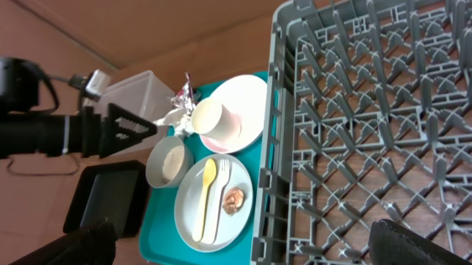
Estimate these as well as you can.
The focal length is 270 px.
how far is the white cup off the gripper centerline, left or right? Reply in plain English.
Seen from the wrist camera, the white cup is offset from the fingertips by 0.052 m to the left.

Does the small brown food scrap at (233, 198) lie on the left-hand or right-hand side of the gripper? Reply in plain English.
For alignment with the small brown food scrap at (233, 198), the direction of travel is left.

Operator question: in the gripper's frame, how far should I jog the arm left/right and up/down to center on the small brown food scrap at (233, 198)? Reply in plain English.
To line the gripper up with the small brown food scrap at (233, 198) in its own frame, it should move 0.017 m to the left and 0.243 m down.

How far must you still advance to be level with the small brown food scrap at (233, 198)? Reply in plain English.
For the fingertips to be even with the small brown food scrap at (233, 198), the arm must advance 0.330 m.

